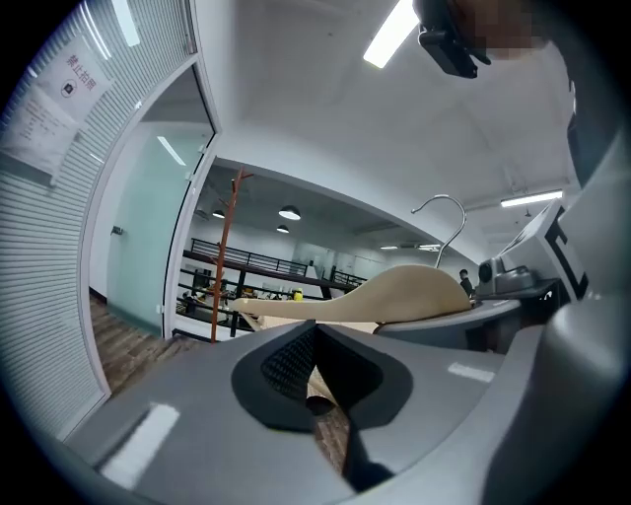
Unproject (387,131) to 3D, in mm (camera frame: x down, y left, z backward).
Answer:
(-2185, -1346, -2150)

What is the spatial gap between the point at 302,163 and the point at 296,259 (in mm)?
6379

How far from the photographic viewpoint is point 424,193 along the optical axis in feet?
8.072

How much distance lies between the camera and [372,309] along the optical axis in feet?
0.366

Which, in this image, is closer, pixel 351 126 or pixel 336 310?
pixel 336 310

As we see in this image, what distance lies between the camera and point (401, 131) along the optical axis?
2206 mm

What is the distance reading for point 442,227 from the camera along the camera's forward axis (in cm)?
263.9

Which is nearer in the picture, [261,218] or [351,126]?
[351,126]

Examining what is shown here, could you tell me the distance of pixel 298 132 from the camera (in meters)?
1.789

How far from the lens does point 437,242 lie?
2.715 m

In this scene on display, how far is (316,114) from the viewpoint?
1.851m

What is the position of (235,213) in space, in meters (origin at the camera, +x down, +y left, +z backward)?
(-1.779, 3.895, -6.649)

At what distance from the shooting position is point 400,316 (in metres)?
0.100

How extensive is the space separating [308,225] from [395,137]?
5326 millimetres

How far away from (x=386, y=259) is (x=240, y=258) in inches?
319.42

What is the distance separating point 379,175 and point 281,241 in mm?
6259

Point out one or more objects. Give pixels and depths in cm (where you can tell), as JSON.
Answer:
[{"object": "hanger", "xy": [395, 296]}, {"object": "coat rack", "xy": [222, 253], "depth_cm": 89.7}]

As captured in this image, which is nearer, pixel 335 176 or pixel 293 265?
pixel 335 176
